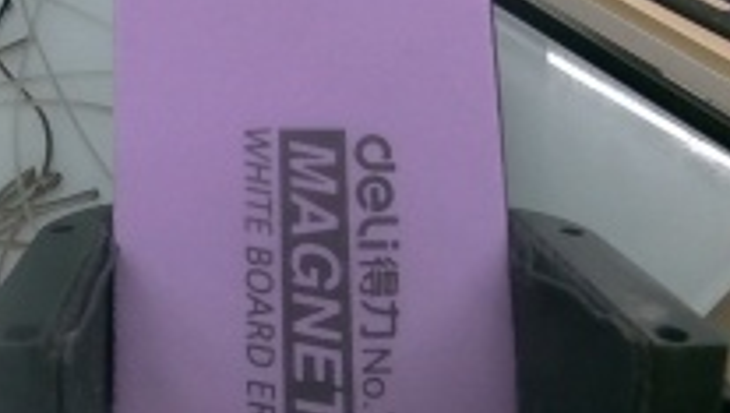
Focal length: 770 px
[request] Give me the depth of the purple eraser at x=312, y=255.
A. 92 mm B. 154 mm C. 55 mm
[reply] A
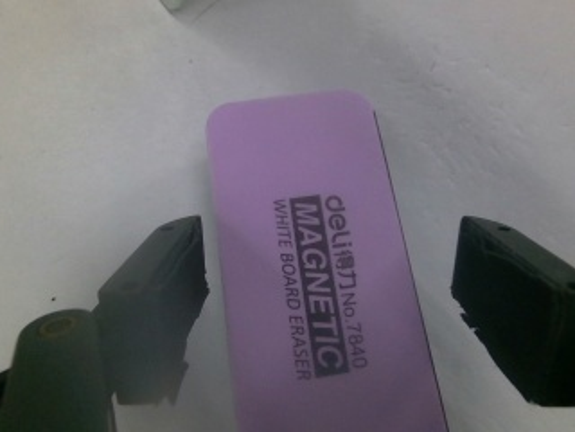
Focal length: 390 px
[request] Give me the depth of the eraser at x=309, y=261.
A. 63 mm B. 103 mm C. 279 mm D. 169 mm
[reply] B
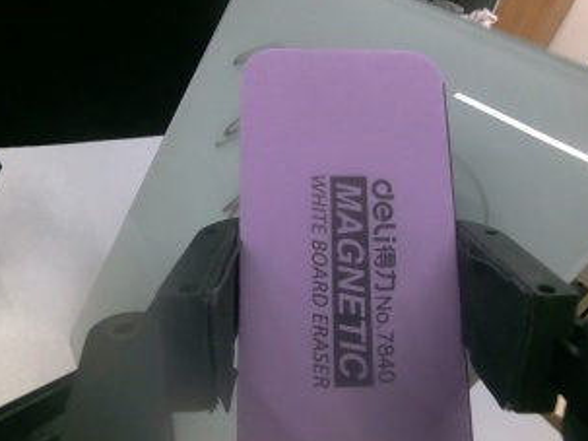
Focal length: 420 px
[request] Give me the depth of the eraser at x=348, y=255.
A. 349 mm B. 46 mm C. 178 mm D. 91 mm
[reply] D
